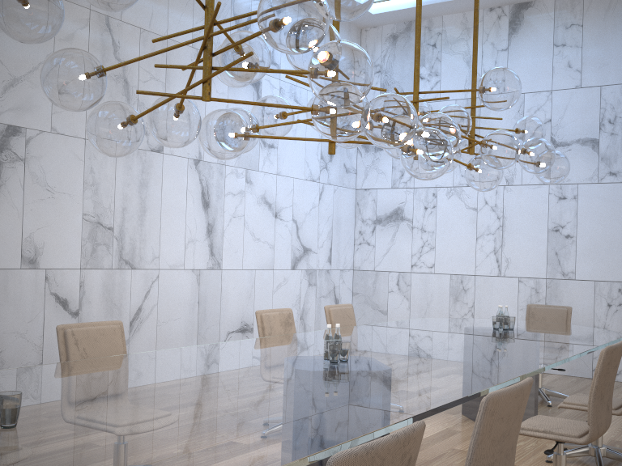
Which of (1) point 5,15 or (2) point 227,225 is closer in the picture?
(1) point 5,15

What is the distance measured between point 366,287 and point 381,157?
1996 millimetres

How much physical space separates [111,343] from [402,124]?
7.69 feet

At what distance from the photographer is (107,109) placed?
3.56 m

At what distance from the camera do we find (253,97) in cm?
906

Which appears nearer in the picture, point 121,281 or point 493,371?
point 493,371

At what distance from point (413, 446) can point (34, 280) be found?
17.6 ft

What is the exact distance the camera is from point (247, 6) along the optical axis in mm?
8963

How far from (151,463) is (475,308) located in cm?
830

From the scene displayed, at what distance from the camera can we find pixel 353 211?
11062 millimetres

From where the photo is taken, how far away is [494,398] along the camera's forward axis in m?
2.48

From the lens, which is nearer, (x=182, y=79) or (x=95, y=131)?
(x=95, y=131)

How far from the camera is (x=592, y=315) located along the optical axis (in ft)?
29.5

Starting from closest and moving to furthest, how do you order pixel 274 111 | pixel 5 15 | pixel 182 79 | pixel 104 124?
1. pixel 5 15
2. pixel 104 124
3. pixel 274 111
4. pixel 182 79

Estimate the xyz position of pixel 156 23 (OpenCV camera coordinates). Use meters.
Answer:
(-1.63, -2.23, 7.76)

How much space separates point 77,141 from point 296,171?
3527 millimetres

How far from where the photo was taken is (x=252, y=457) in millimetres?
2178

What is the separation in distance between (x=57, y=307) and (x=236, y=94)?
136 inches

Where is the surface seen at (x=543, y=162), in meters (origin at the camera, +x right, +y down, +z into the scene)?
(1.74, -0.53, 5.34)

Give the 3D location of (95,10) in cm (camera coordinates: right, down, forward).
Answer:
(-208, -216, 711)

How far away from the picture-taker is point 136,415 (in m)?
2.70

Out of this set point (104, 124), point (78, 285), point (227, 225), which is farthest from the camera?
point (227, 225)

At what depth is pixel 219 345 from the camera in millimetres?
4779
